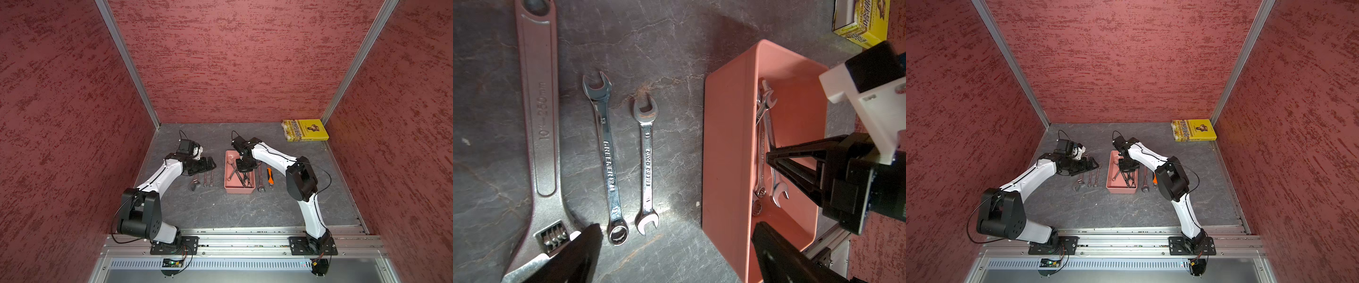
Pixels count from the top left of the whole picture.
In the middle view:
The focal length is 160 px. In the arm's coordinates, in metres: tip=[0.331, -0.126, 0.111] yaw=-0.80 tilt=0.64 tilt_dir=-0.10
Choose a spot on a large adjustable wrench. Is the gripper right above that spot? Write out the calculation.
Large adjustable wrench: at (538, 122)
Going straight down, the gripper lands at: (634, 181)
Error right in the image ≈ -0.079 m
Error up in the image ≈ 0.062 m
Image right, in the arm's axes = (cos(yaw), sin(yaw)) = (cos(-0.80), sin(-0.80)) = (0.697, -0.717)
Image up, in the arm's axes = (-sin(yaw), cos(yaw)) = (0.717, 0.697)
Move = error right × image right + error up × image up = -0.079 × (0.697, -0.717) + 0.062 × (0.717, 0.697) = (-0.011, 0.100) m
Goal = tip + move = (0.331, -0.126) + (-0.011, 0.100) = (0.320, -0.026) m
Length of the move = √((-0.011)² + 0.100²) = 0.101 m
Lined up (within 0.02 m)? 0.101 ≥ 0.02, so no
